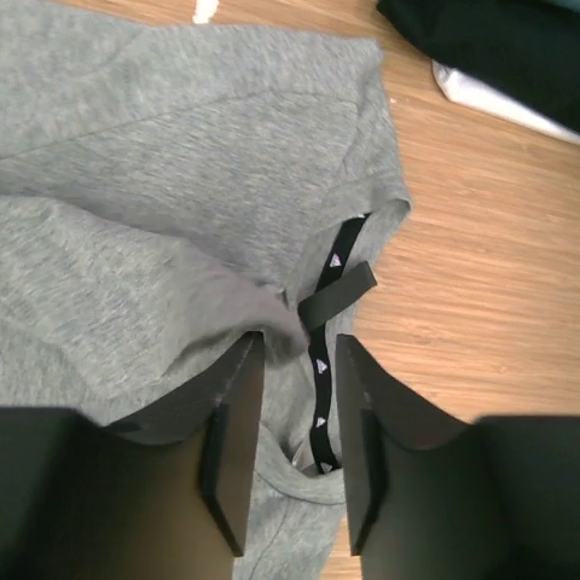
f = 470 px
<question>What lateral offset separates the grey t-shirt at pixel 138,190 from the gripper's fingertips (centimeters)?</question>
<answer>8.4 cm to the left</answer>
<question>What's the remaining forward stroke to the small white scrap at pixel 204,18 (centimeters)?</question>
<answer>19.3 cm</answer>
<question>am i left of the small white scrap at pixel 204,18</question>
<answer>no</answer>
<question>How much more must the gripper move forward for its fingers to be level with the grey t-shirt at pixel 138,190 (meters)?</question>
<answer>0.113 m</answer>
